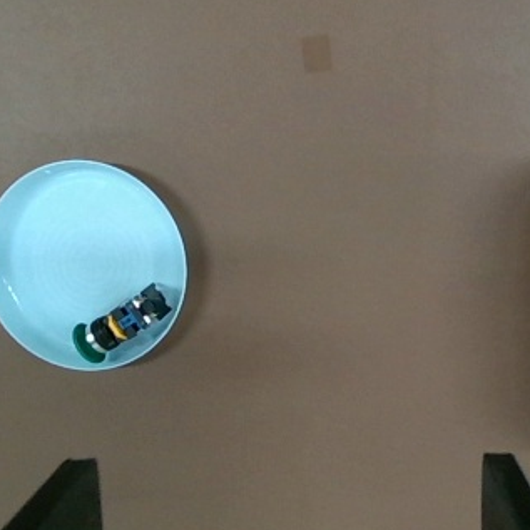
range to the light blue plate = 570 millimetres
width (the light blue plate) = 185 millimetres
